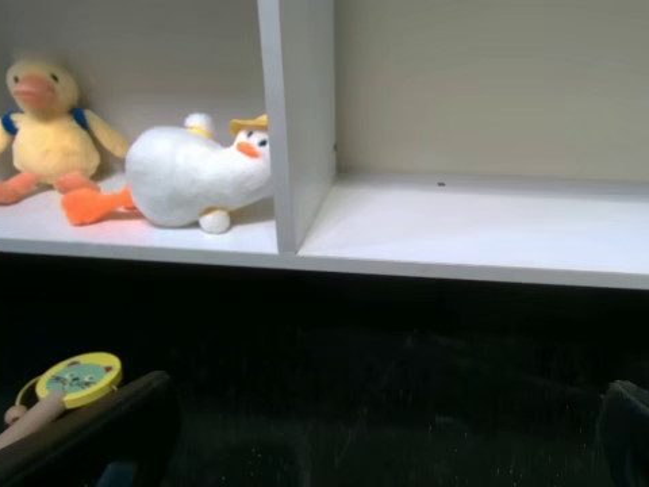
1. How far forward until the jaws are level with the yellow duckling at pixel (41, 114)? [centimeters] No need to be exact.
31
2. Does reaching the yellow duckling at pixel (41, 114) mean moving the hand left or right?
left
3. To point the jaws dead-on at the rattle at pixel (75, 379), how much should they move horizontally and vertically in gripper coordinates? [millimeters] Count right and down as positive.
(-217, 146)
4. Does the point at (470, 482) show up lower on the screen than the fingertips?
yes
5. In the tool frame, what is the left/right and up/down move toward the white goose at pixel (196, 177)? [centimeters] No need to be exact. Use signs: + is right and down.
(-14, 3)
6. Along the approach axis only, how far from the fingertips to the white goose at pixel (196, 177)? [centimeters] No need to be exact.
22
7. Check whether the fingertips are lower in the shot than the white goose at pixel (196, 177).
yes
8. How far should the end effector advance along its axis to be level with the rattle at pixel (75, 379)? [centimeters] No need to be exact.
14
